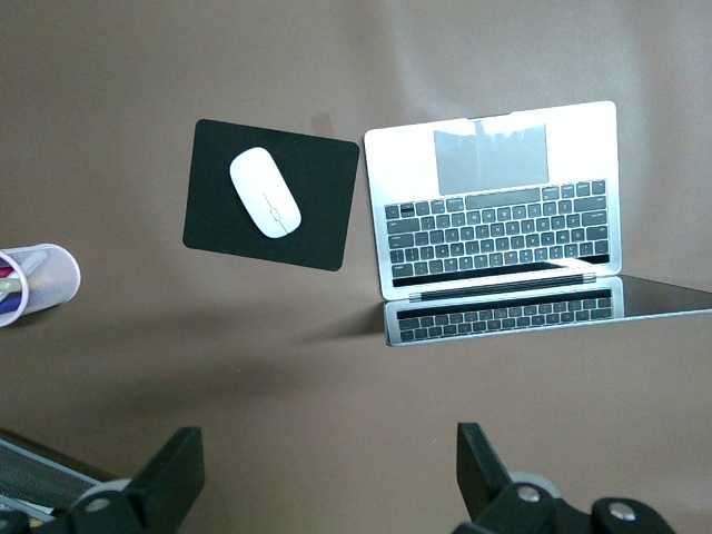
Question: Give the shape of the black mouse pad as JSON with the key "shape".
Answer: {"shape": "rectangle"}

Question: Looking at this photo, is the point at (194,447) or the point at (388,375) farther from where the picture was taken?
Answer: The point at (388,375).

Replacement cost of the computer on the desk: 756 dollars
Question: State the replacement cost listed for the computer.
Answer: 756 dollars

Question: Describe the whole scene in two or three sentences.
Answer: An open silver laptop sits on a brownish table, next to a white mouse on a black mat. A white cup holding pens lies at the left edge. Dark gripper parts show along the bottom of the view.

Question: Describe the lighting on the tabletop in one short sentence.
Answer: The light is uneven, with soft shadows and a few pale reflections on the surface.

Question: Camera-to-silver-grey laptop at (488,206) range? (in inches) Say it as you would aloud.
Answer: Twenty-one inches.

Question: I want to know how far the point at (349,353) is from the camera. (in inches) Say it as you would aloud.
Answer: Twenty-two inches.

